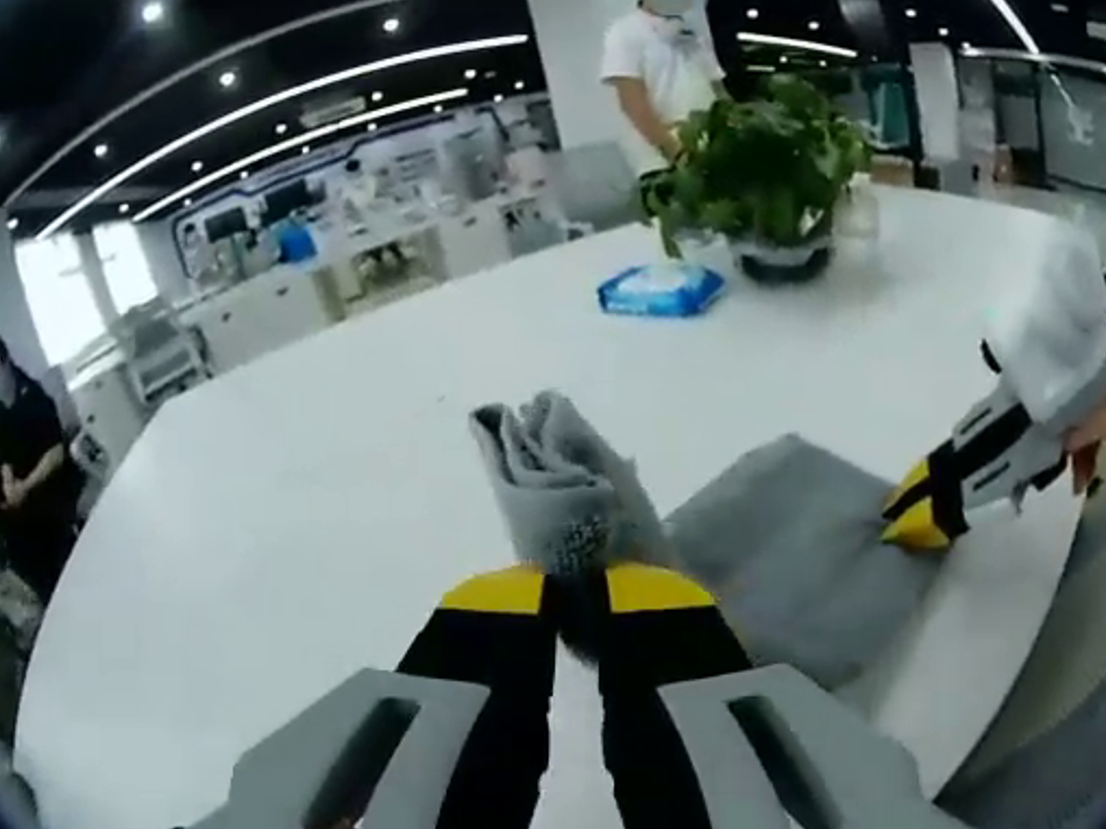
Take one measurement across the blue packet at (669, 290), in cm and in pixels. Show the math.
Actual size ≈ 18.4 cm
Edges: (597, 290), (719, 290)
Apparent size = 719 - 597 = 122 px
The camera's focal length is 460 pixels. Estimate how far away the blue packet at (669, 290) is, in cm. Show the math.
Depth = focal length * actual size / apparent size = 460 * 18.4 / 122 = 69.4 cm
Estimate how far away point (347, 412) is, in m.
0.589
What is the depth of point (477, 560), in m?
0.319
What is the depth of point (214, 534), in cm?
38.9
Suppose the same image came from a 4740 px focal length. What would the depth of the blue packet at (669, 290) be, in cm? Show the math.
Depth = focal length * actual size / apparent size = 4740 * 18.4 / 122 = 714.9 cm
